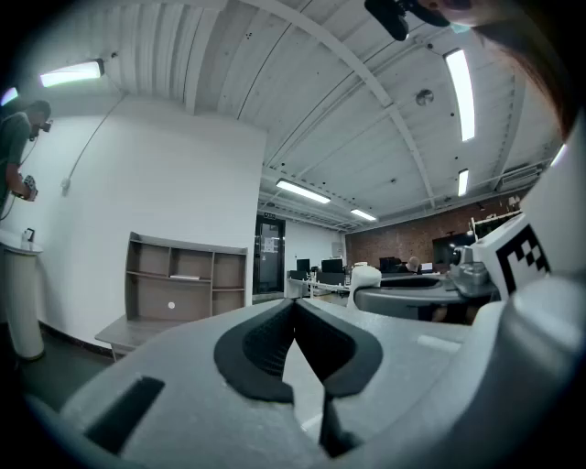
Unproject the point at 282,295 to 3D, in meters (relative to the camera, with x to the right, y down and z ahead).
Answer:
(-0.365, 2.060, 4.220)

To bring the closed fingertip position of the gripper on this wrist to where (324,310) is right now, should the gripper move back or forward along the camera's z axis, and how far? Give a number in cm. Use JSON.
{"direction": "back", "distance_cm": 2.9}

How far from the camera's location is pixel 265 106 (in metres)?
1.27

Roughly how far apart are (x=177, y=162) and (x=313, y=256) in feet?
15.80

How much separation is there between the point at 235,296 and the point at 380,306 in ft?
3.98

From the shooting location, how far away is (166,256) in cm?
76.9

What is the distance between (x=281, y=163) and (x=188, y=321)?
98.44 inches

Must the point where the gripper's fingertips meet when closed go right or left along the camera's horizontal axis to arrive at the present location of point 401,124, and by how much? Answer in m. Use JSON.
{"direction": "right", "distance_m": 1.313}

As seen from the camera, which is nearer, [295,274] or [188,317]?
[188,317]

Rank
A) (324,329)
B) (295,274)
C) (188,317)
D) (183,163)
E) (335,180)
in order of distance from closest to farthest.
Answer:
(324,329) → (188,317) → (183,163) → (335,180) → (295,274)

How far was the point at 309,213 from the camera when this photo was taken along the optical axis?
15.389 ft

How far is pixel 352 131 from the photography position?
158.9 centimetres

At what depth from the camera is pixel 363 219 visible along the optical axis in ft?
16.39

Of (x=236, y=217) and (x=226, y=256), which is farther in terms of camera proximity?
(x=236, y=217)

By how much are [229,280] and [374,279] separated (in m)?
1.17

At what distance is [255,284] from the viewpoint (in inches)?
156.18

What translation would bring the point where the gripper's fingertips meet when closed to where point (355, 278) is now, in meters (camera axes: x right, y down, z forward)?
(0.056, -0.004, 0.023)

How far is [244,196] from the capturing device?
127.0cm

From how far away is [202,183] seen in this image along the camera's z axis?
3.460ft

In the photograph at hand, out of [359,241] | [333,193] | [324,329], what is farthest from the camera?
[359,241]

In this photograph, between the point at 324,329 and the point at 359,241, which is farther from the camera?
the point at 359,241

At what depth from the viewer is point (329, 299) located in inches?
128.65

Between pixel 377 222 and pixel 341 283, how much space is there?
12.237 feet

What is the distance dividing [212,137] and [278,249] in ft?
12.54

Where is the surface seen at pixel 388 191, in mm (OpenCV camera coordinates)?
(2434, -1026, 3070)

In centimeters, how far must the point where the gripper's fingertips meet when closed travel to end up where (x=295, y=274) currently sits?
405.6

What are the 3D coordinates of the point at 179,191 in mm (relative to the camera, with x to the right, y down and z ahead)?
(-948, -331, 927)
